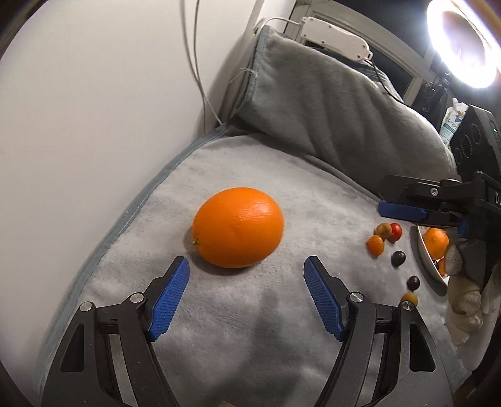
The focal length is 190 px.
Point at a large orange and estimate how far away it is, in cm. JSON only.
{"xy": [237, 229], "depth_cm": 12.8}
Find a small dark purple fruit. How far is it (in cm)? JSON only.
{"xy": [399, 256], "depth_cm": 21.1}
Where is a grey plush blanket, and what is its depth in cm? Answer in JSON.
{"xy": [246, 339], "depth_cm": 11.5}
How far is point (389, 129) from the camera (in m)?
0.24
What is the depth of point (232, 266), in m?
0.14
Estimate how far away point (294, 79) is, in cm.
25.2
